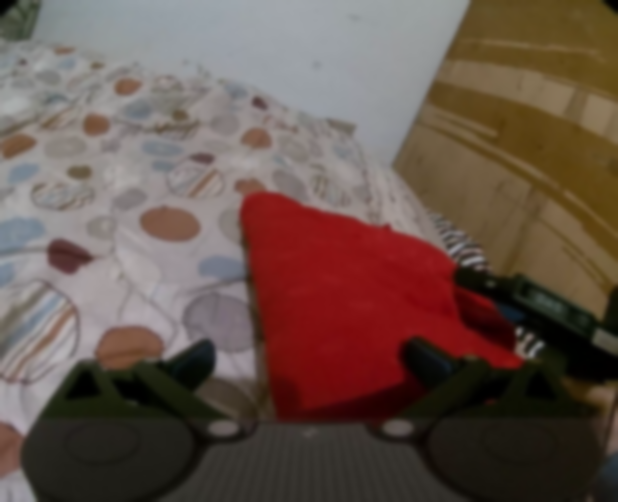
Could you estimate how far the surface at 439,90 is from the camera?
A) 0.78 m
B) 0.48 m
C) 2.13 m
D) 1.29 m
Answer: D
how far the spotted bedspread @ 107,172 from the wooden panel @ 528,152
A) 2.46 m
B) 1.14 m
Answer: B
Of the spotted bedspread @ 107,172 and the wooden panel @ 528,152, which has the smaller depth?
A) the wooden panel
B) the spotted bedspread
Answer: B
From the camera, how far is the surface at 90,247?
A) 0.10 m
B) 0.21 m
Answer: B
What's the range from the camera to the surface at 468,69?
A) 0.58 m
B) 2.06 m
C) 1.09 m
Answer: C
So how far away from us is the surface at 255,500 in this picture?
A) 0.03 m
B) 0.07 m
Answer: A
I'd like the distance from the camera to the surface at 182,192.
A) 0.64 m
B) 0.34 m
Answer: B
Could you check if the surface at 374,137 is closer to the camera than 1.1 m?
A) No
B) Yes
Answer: A
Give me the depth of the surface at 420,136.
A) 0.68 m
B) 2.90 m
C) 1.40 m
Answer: C
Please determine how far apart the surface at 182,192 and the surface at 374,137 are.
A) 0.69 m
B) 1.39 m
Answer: B
